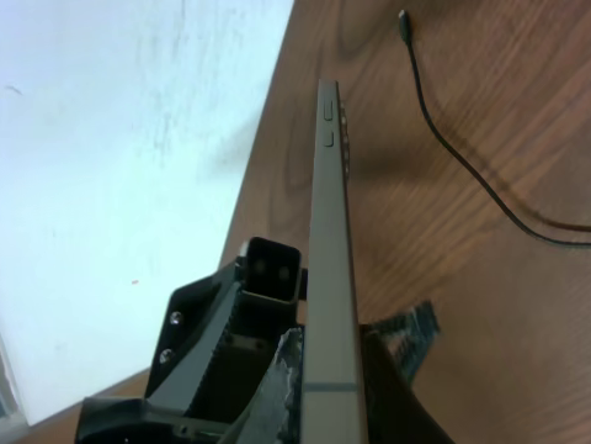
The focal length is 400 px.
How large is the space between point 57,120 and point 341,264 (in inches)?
17.21

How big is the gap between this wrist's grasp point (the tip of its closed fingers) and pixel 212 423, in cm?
12.6

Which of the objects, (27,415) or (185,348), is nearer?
(185,348)

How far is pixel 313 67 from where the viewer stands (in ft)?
1.584

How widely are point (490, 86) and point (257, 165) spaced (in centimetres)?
36.9

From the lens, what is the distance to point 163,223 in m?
0.621

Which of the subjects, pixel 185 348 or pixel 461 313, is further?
pixel 461 313

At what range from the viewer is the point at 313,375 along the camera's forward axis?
70 millimetres

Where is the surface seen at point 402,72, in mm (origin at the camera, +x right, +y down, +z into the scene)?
(108, -151, 394)

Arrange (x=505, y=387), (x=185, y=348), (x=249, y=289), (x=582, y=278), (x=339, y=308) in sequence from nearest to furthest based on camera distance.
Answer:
1. (x=339, y=308)
2. (x=185, y=348)
3. (x=249, y=289)
4. (x=582, y=278)
5. (x=505, y=387)

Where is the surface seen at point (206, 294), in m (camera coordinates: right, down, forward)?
(-0.045, 0.036, 0.206)

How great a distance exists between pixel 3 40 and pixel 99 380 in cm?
69.4

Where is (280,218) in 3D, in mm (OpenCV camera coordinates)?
(-22, -5, 611)

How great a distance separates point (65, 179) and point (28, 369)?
15.68 inches

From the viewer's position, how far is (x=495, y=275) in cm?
37.0

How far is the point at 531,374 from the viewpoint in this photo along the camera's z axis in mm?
366

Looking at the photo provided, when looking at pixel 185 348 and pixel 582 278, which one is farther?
pixel 582 278

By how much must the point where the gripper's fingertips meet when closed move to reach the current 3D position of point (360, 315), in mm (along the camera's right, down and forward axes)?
(80, 89, 434)

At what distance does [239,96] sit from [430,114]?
26.3 cm

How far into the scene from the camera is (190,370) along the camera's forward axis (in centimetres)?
18.5

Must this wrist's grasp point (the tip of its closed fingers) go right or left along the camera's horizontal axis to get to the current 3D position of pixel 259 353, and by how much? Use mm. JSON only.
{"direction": "left", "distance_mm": 29}

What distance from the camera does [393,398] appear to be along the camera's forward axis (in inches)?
2.45

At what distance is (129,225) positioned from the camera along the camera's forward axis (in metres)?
0.584

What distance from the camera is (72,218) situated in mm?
525

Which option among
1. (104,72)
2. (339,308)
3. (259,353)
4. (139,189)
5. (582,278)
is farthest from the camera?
(139,189)

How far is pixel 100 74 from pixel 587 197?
46.4 centimetres

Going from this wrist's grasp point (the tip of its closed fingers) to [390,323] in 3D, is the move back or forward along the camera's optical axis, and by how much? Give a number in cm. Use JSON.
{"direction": "forward", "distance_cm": 13.1}
